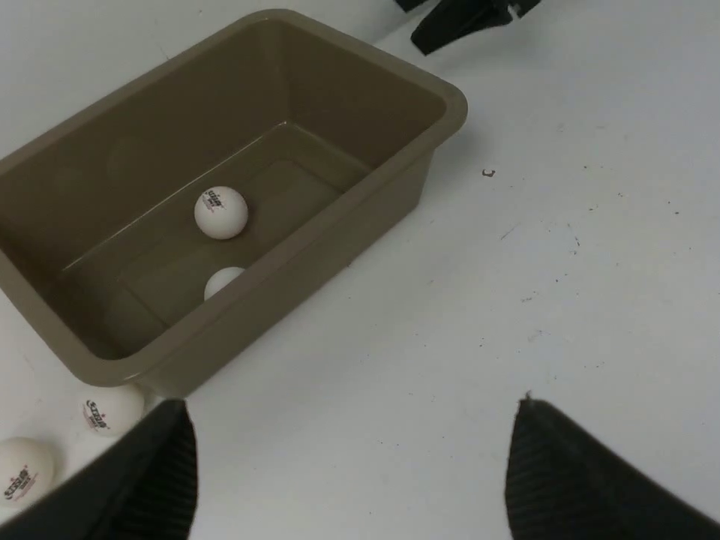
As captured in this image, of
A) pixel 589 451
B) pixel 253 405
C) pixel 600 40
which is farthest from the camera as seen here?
pixel 600 40

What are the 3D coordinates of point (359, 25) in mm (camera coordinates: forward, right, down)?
(671, -1, -240)

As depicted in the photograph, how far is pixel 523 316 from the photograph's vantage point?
0.468 meters

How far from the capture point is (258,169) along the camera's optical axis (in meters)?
0.584

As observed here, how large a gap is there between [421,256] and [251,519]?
0.226m

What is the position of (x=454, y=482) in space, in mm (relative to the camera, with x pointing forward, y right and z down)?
(391, 54, 122)

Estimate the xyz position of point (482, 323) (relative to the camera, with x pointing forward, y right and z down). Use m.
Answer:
(0.466, 0.084, 0.037)

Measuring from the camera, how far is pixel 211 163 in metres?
0.581

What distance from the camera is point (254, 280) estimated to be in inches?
14.99

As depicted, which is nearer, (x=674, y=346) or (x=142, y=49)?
(x=674, y=346)

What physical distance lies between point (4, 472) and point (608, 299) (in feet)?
1.320

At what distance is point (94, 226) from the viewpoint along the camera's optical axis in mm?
521

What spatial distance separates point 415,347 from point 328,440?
0.290 ft

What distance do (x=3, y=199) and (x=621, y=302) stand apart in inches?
16.90

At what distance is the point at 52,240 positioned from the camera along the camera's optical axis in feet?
1.639

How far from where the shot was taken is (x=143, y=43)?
1.690 ft

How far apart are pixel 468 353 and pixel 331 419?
101mm

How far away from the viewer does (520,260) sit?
50.4cm

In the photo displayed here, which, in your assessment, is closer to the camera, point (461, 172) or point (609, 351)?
point (609, 351)

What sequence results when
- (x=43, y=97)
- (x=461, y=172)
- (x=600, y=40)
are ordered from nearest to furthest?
(x=43, y=97) < (x=461, y=172) < (x=600, y=40)

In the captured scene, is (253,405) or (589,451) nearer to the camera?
(589,451)

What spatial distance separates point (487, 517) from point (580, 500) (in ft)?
1.014

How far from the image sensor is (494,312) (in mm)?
472
